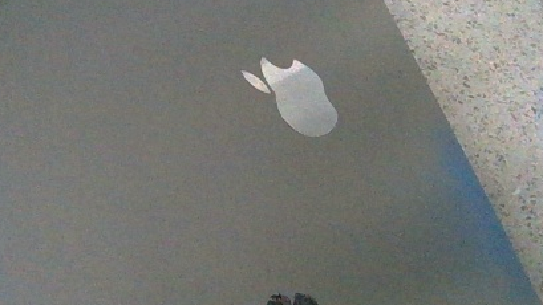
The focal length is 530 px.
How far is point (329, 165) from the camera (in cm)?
21.5
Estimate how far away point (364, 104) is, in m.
0.239
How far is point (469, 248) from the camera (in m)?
0.222
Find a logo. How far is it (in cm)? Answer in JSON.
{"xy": [296, 86], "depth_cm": 22.8}
